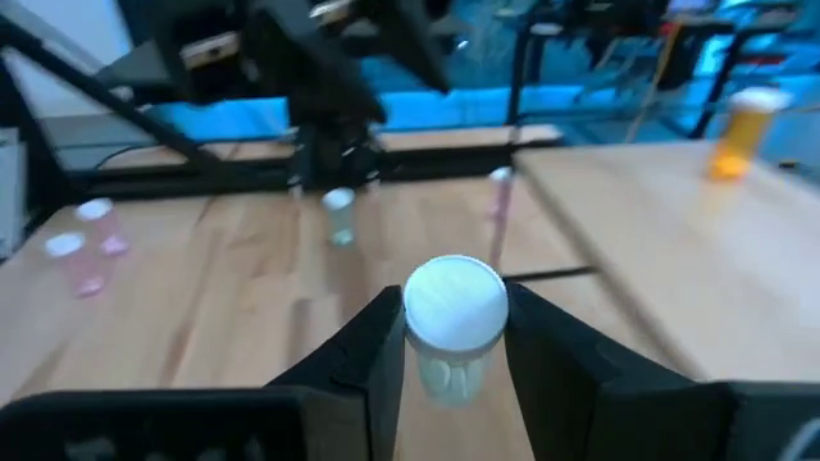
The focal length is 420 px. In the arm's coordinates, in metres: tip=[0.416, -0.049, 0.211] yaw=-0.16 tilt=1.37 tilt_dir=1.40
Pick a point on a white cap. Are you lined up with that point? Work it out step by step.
White cap: pixel (454, 307)
Where the gripper would land if it went straight down: (458, 302)
Error right in the image ≈ -0.003 m
Error up in the image ≈ -0.009 m
Image right, in the arm's axes = (cos(yaw), sin(yaw)) = (cos(-0.16), sin(-0.16)) = (0.987, -0.159)
Image up, in the arm's axes = (-sin(yaw), cos(yaw)) = (0.159, 0.987)
Move = error right · image right + error up · image up = -0.003 · (0.987, -0.159) + (-0.009) · (0.159, 0.987) = (-0.004, -0.008) m
Goal = tip + move = (0.416, -0.049) + (-0.004, -0.008) = (0.412, -0.057) m
Distance to move = √((-0.004)² + (-0.008)²) = 0.009 m
Lined up (within 0.02 m)? 0.009 < 0.02, so yes
